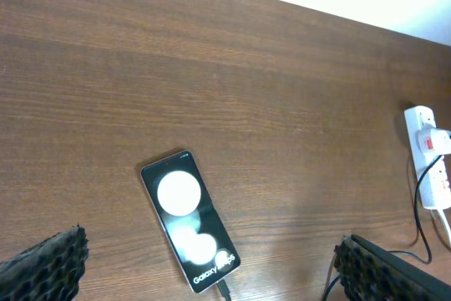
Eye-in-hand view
How far is the phone at (192,224) from the end of the gripper fingers in centimetres? Round it. Number only.
25
